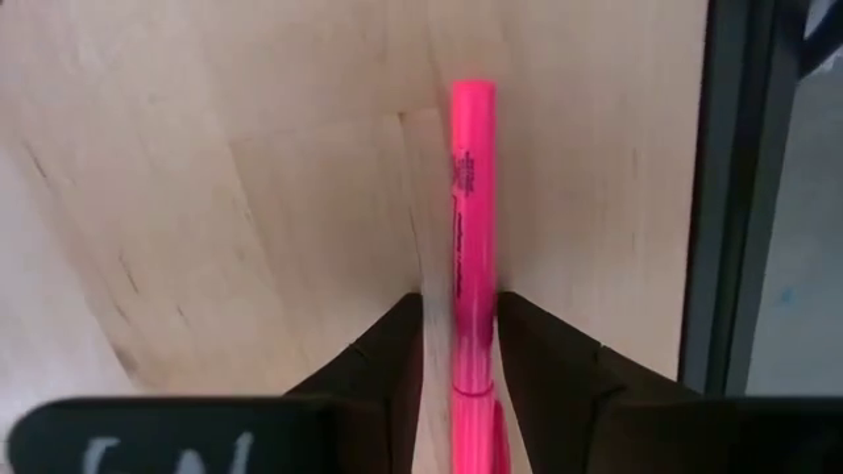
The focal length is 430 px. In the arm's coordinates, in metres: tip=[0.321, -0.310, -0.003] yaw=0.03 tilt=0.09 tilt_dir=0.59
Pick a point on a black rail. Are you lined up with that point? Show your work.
Black rail: at (738, 198)
Spot straight below the gripper: (464, 315)
Error right in the image ≈ 0.066 m
Error up in the image ≈ 0.030 m
Image right, in the arm's axes = (cos(yaw), sin(yaw)) = (cos(0.03), sin(0.03)) = (1.000, 0.030)
Image up, in the arm's axes = (-sin(yaw), cos(yaw)) = (-0.030, 1.000)
Move = error right * image right + error up * image up = 0.066 * (1.000, 0.030) + 0.030 * (-0.030, 1.000) = (0.065, 0.032) m
Target = tip + move = (0.321, -0.310) + (0.065, 0.032) = (0.386, -0.278) m
Distance to move = sqrt(0.065^2 + 0.032^2) = 0.072 m
Lined up (within 0.02 m)? 0.072 >= 0.02, so no
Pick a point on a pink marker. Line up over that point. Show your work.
Pink marker: at (470, 198)
Spot straight below the gripper: (464, 315)
Error right in the image ≈ -0.001 m
Error up in the image ≈ 0.032 m
Image right, in the arm's axes = (cos(yaw), sin(yaw)) = (cos(0.03), sin(0.03)) = (1.000, 0.030)
Image up, in the arm's axes = (-sin(yaw), cos(yaw)) = (-0.030, 1.000)
Move = error right * image right + error up * image up = -0.001 * (1.000, 0.030) + 0.032 * (-0.030, 1.000) = (-0.002, 0.032) m
Target = tip + move = (0.321, -0.310) + (-0.002, 0.032) = (0.319, -0.278) m
Distance to move = sqrt((-0.002)^2 + 0.032^2) = 0.032 m
Lined up to begin with (within 0.02 m)? 0.032 >= 0.02, so no
